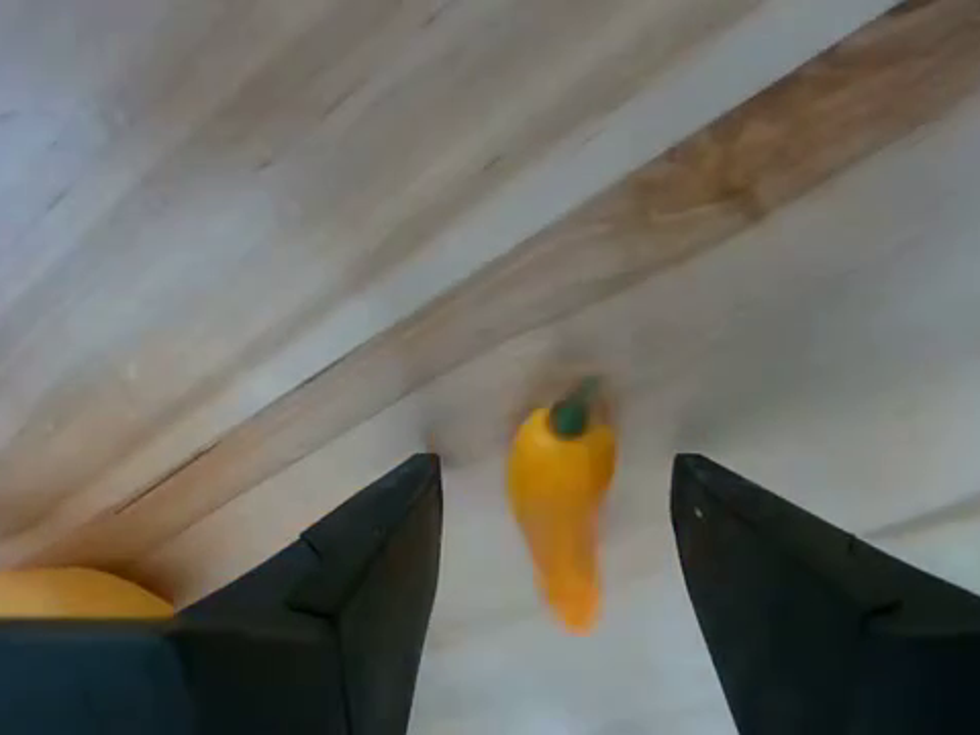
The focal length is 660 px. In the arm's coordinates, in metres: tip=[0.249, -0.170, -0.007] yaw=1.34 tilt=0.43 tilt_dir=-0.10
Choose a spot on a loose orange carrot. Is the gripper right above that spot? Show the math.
Loose orange carrot: at (560, 503)
Where the gripper would land: (565, 484)
Offset right in the picture ≈ 0.000 m
Offset up in the picture ≈ -0.004 m
Picture right, in the arm's axes = (cos(yaw), sin(yaw)) = (cos(1.34), sin(1.34)) = (0.229, 0.973)
Picture up, in the arm's axes = (-sin(yaw), cos(yaw)) = (-0.973, 0.229)
Move = offset right · picture right + offset up · picture up = 0.000 · (0.229, 0.973) + (-0.004) · (-0.973, 0.229) = (0.004, -0.001) m
Goal = tip + move = (0.249, -0.170) + (0.004, -0.001) = (0.253, -0.171) m
Distance to move = √(0.004² + (-0.001)²) = 0.004 m
Lined up (within 0.02 m)? 0.004 < 0.02, so yes
